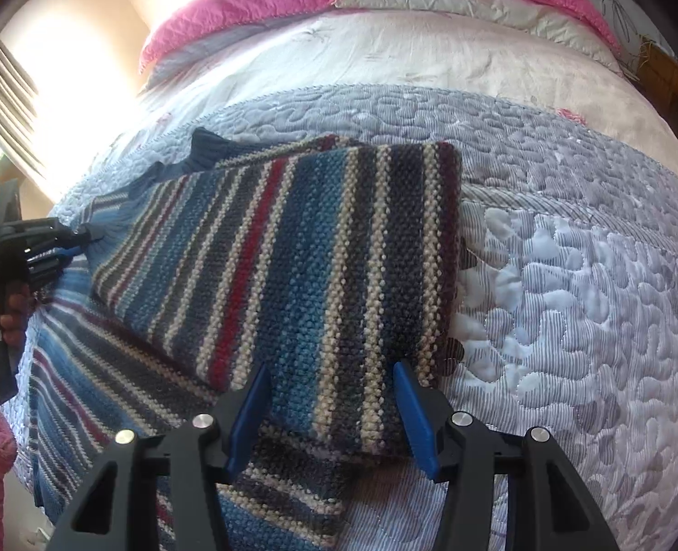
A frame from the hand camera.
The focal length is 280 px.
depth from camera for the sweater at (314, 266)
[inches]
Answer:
About 6.0 in from the camera.
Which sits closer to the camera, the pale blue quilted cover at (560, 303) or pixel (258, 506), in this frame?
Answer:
Closer: pixel (258, 506)
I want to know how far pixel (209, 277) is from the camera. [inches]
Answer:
I'd say 6.6 in.
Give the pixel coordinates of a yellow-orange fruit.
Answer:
This photo doesn't show any yellow-orange fruit.
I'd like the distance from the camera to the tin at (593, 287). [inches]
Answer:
I don't see any tin in this image.
